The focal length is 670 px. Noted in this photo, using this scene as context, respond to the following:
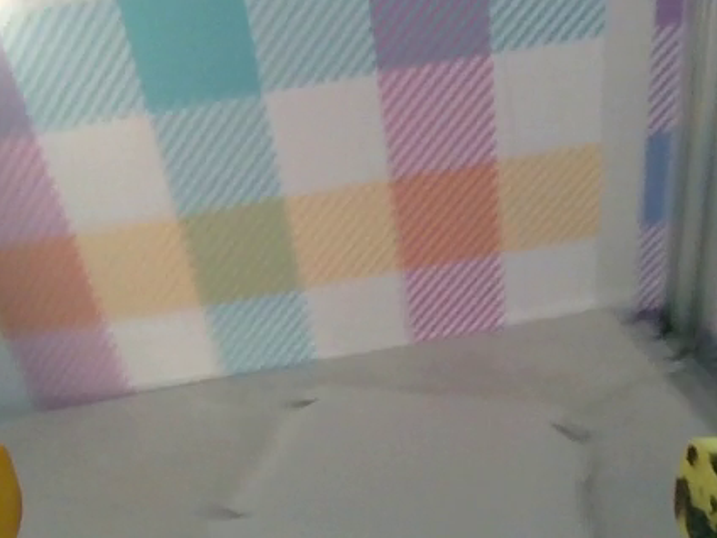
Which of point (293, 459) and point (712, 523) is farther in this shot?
point (293, 459)

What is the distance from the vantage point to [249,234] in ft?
1.818

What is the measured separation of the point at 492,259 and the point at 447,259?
0.042 metres

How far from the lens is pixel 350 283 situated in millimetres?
590

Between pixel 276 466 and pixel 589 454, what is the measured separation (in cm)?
22.8

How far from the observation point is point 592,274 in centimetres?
61.7

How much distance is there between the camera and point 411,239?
22.64 inches

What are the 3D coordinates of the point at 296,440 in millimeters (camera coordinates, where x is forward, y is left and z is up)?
(532, 49, -135)

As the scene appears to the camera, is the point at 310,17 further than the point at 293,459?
No

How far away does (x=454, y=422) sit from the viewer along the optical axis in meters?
0.526

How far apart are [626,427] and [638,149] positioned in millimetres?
228

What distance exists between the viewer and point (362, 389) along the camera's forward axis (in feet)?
1.861

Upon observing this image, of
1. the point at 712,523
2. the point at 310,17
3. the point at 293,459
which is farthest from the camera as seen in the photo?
the point at 293,459

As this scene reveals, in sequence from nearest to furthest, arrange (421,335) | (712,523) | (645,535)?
(712,523)
(645,535)
(421,335)

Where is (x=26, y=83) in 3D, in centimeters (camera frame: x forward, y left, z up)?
(47.1, 24.5, 13.6)

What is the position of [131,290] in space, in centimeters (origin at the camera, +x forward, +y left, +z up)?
(56.6, 19.6, -1.8)

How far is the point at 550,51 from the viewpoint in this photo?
0.510m

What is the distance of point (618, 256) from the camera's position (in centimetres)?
61.0

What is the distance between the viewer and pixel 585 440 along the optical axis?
0.493 m

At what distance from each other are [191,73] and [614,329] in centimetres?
41.4

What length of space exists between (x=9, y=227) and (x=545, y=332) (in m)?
0.463

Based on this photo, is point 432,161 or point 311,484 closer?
point 311,484

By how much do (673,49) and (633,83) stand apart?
0.127ft
